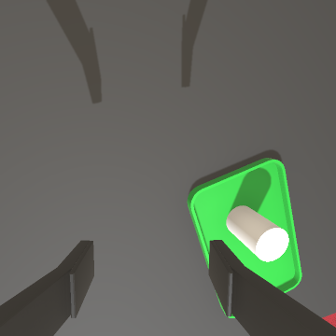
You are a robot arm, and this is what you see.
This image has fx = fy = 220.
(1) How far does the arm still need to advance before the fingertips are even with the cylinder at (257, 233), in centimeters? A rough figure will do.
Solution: Approx. 9 centimeters
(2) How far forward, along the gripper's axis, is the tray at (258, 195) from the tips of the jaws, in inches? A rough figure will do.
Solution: Approx. 6 inches
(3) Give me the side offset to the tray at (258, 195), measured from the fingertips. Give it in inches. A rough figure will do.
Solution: Right 6 inches
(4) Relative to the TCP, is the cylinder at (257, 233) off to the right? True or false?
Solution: True
